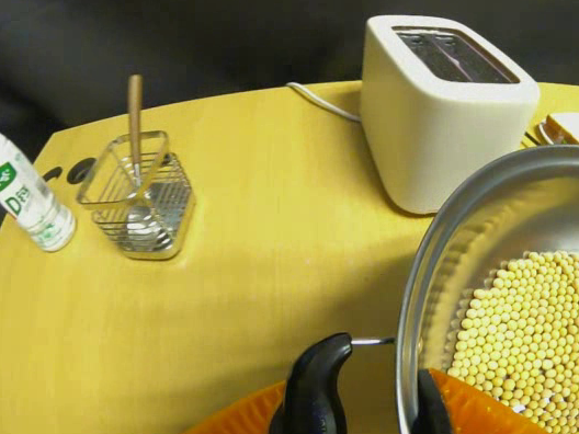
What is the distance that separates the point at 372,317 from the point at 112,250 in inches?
11.24

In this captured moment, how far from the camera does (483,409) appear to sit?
85 millimetres

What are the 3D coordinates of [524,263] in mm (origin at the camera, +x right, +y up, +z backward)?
(145, -34, -185)

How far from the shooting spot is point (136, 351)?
279 millimetres

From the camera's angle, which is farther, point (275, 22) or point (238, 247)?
point (275, 22)

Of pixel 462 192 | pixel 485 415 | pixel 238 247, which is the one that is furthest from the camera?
pixel 238 247

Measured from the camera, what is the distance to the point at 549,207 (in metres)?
0.18

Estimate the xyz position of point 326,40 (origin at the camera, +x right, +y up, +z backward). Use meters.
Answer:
(0.049, 0.369, -0.576)

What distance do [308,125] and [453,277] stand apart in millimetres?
360

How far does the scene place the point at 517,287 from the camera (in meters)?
0.18

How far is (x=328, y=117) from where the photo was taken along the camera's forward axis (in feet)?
1.58

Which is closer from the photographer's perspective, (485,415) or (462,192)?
(485,415)

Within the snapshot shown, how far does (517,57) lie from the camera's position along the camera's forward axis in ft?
1.97

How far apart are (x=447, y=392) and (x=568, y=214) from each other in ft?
0.54

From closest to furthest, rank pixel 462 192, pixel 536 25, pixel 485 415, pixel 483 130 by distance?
pixel 485 415
pixel 462 192
pixel 483 130
pixel 536 25

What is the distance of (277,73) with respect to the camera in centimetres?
63.2

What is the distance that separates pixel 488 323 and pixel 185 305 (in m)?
0.25

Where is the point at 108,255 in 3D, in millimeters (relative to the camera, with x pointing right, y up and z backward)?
(-205, -46, -354)

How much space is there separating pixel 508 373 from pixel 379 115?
0.30 metres

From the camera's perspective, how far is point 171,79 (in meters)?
0.60

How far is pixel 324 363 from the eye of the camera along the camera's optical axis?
11.3 centimetres

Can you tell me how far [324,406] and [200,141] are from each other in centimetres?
44.6

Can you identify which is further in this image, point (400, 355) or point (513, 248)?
point (513, 248)
